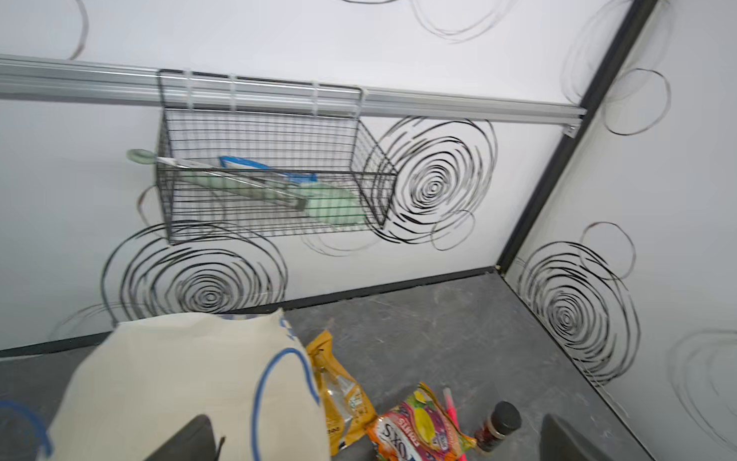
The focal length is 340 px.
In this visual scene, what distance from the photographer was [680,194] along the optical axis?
0.58 metres

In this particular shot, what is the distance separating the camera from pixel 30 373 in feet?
1.76

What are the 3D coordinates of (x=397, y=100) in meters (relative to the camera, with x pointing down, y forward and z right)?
(-0.194, 0.541, 0.048)

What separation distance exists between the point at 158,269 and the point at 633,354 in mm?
939

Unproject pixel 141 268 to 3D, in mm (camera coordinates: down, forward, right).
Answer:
(62, 600, -396)

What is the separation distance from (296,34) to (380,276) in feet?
1.70

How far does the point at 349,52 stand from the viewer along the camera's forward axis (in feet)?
1.63

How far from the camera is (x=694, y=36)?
21.71 inches

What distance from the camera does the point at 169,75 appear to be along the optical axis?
1.350 ft

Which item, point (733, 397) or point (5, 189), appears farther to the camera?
point (733, 397)

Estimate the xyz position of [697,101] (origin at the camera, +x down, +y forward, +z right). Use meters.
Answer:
(-0.203, 0.552, 0.557)

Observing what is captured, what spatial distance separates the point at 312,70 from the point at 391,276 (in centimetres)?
48.9

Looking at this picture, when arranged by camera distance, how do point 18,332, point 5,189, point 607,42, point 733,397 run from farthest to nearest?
point 607,42, point 18,332, point 733,397, point 5,189

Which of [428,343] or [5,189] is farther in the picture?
[428,343]

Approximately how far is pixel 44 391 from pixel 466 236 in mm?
840

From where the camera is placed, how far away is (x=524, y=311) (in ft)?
2.69

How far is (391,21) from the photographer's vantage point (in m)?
0.49

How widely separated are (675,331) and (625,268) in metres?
0.13

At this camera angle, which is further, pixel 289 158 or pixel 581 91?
pixel 581 91

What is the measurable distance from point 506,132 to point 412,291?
1.297 ft

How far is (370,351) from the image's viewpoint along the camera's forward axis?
668 mm

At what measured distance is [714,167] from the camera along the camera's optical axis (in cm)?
53.5

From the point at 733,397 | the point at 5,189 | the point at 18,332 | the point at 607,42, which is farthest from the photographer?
the point at 607,42
